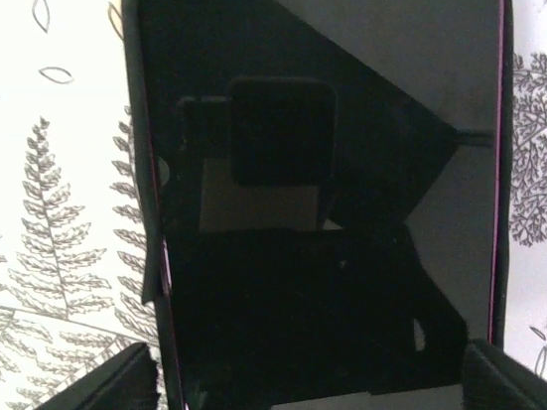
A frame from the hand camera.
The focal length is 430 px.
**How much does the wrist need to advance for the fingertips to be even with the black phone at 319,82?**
2.4 cm.

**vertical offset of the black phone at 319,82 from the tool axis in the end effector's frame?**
5.8 cm up.

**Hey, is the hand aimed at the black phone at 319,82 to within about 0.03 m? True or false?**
false

